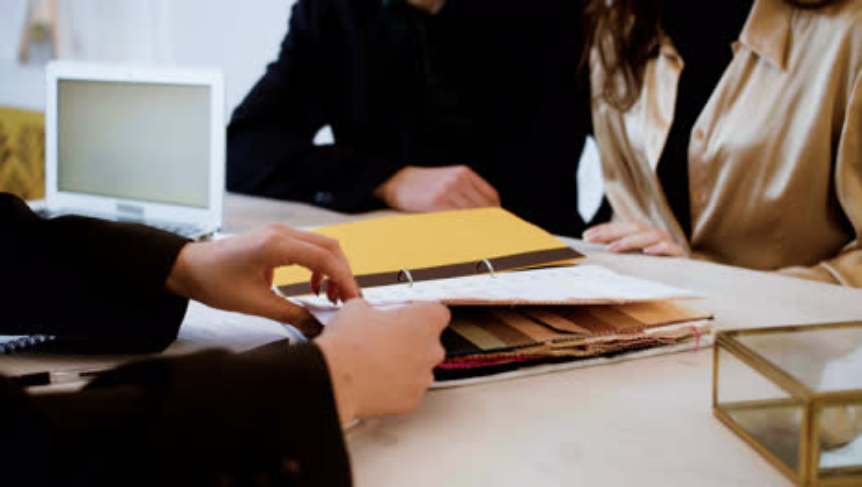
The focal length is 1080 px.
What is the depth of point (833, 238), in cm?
154.4
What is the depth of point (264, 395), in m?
0.766
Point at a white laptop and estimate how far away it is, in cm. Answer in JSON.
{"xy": [137, 144], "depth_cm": 141.8}
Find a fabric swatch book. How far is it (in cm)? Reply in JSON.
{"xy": [507, 294], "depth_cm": 98.8}
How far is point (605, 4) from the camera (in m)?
1.744
